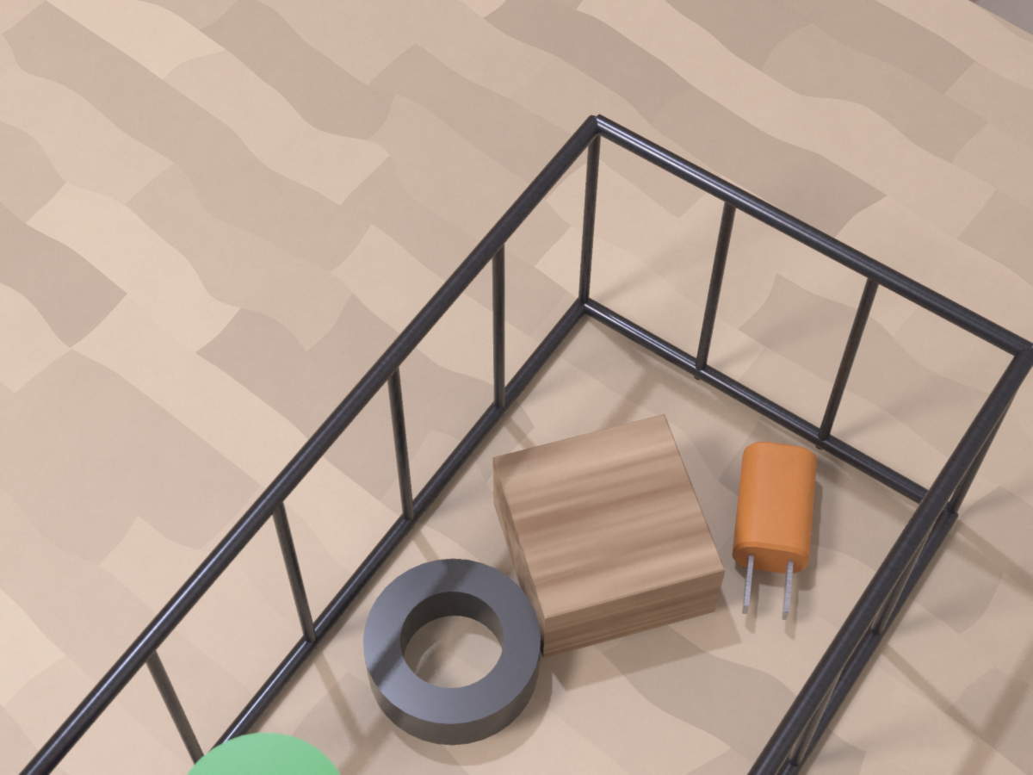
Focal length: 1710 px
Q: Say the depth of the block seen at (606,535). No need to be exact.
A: 530 millimeters.
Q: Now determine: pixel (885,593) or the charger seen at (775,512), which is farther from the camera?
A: The charger seen at (775,512).
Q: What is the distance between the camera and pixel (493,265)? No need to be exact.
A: 513 millimeters.
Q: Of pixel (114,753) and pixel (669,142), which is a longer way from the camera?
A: Pixel (669,142).
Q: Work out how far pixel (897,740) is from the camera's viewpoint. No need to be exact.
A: 531 millimeters.
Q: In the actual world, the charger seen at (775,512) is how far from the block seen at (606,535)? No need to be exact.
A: 59 millimeters.
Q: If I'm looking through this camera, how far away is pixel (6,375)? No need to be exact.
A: 598 millimeters.
